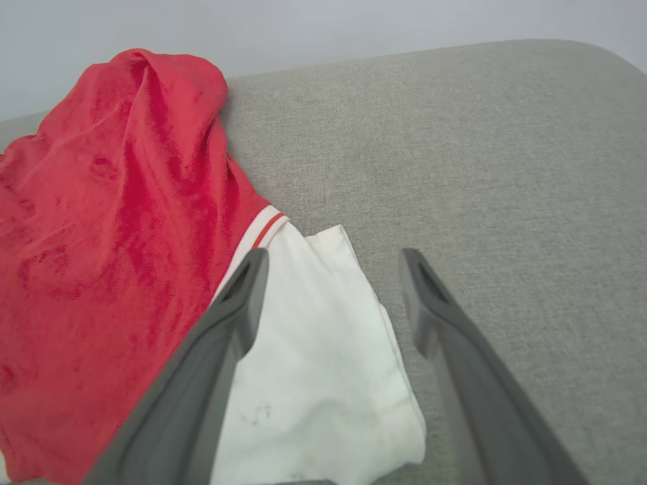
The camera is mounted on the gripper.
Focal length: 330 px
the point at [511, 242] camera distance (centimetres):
19
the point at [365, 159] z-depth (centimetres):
24
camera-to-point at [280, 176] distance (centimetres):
24
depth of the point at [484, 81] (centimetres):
29
